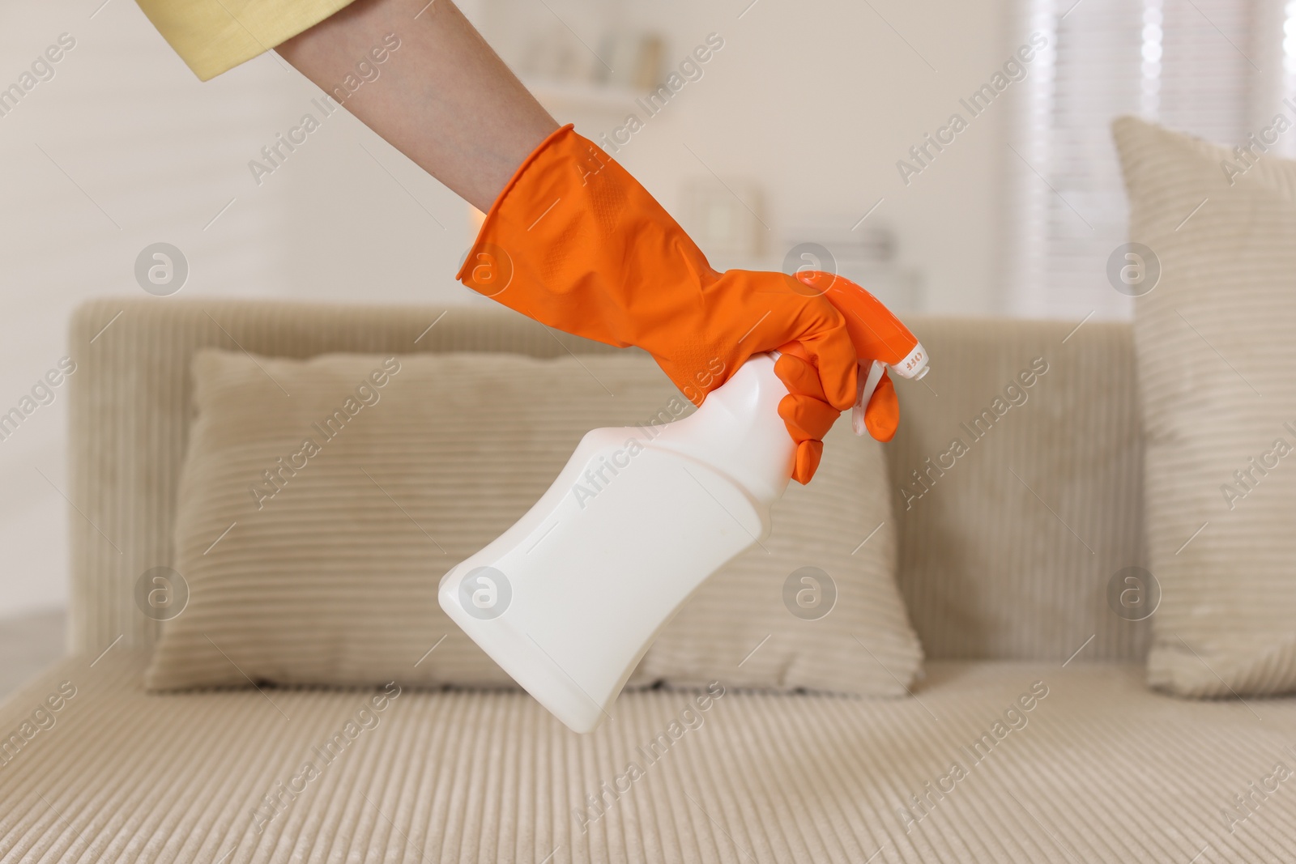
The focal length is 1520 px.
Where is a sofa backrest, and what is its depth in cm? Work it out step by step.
Pixel: (956, 531)
Opposite edges: (77, 414), (1134, 492)
Size in the image = sqrt((1134 - 77)**2 + (492 - 414)**2) = 1060 px
Physical size ~ 86.0 cm
Distance from the camera = focal length * physical size / size in the image = 1520 * 86.0 / 1060 = 123.3 cm
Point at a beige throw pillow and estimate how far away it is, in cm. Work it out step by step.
Pixel: (453, 479)
Opposite edges: (183, 495), (893, 568)
Size in the image = sqrt((893 - 183)**2 + (568 - 495)**2) = 714 px
Physical size ~ 50.8 cm
Distance from the camera = focal length * physical size / size in the image = 1520 * 50.8 / 714 = 108.1 cm
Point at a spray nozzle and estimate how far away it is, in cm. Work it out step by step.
Pixel: (871, 338)
Opposite edges: (833, 274), (902, 377)
Size in the image = sqrt((902 - 833)**2 + (377 - 274)**2) = 124 px
Physical size ~ 6.5 cm
Distance from the camera = focal length * physical size / size in the image = 1520 * 6.5 / 124 = 79.7 cm
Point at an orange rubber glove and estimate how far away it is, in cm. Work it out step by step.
Pixel: (656, 289)
Opposite edges: (496, 200), (893, 397)
Size in the image = sqrt((893 - 496)**2 + (397 - 200)**2) = 443 px
Physical size ~ 22.4 cm
Distance from the camera = focal length * physical size / size in the image = 1520 * 22.4 / 443 = 76.9 cm
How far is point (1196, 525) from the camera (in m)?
1.11
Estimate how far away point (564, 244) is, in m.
0.76
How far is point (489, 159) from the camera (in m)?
0.77
